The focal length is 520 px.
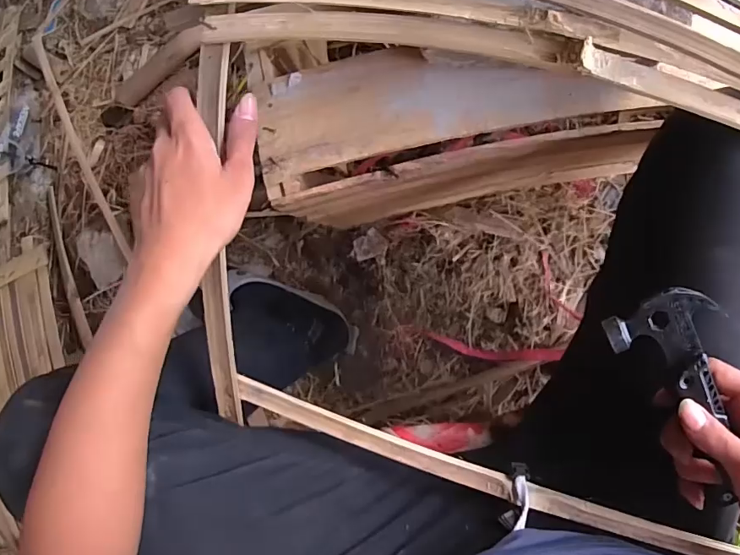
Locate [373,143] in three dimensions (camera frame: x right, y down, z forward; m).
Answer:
(0.000, -0.107, 0.408)

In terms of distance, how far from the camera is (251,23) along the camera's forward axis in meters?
0.320

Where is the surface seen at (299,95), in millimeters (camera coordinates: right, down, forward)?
(-65, -152, 415)

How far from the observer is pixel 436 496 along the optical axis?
38.7cm

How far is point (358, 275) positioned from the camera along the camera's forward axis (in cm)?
75.1

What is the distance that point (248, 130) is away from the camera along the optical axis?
0.353m

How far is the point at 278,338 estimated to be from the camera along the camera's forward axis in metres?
0.597

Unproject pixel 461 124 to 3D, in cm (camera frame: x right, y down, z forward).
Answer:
(6.7, -12.3, 39.8)

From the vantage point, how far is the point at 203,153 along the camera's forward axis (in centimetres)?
33.7

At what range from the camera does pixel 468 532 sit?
0.357 m

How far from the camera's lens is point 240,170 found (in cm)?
34.9

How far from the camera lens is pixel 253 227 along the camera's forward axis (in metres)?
0.778
